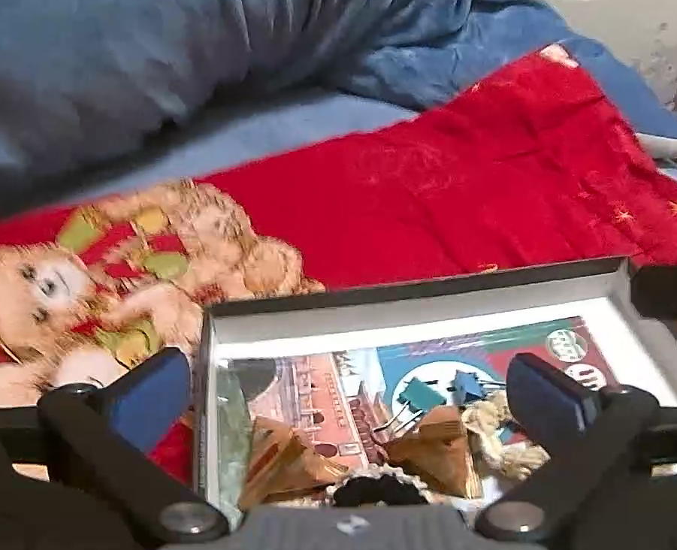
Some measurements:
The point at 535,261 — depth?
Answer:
Close to 17.8 inches.
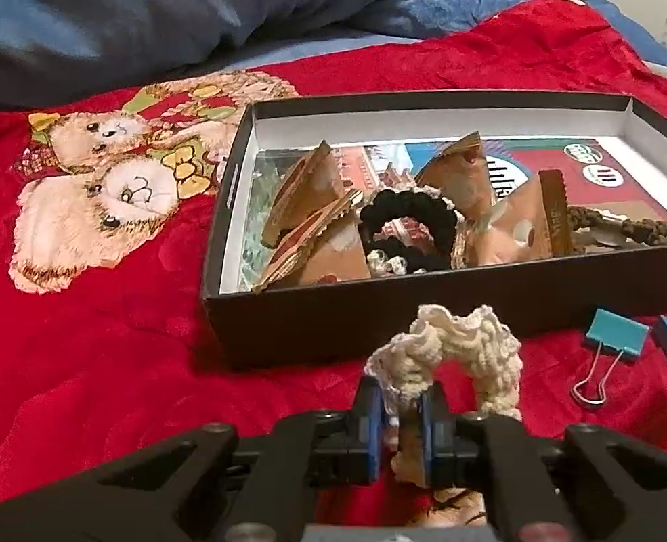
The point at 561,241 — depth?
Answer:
Close to 8.1 inches.
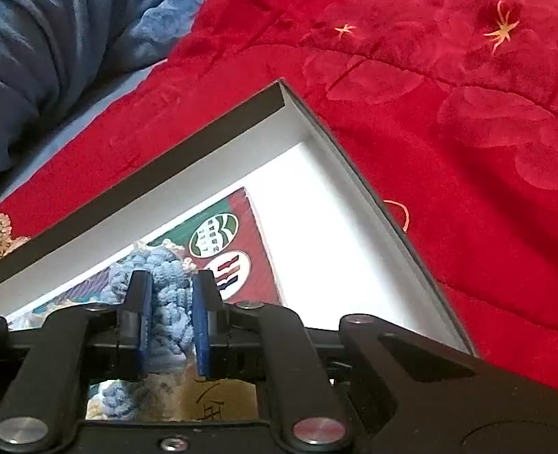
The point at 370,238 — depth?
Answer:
Close to 8.3 inches.
